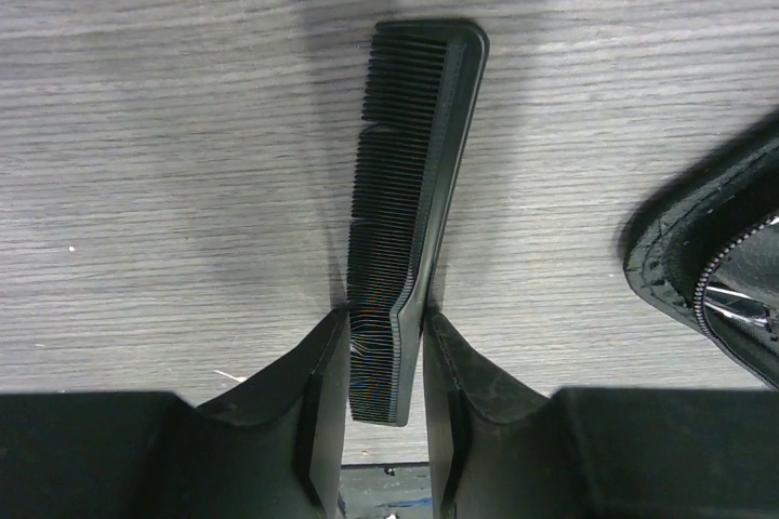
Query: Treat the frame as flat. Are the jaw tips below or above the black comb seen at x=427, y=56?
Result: Below.
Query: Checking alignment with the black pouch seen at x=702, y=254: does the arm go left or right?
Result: Right.
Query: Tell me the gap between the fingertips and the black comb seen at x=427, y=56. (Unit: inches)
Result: 3.4 inches.
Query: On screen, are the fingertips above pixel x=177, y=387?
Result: Yes.
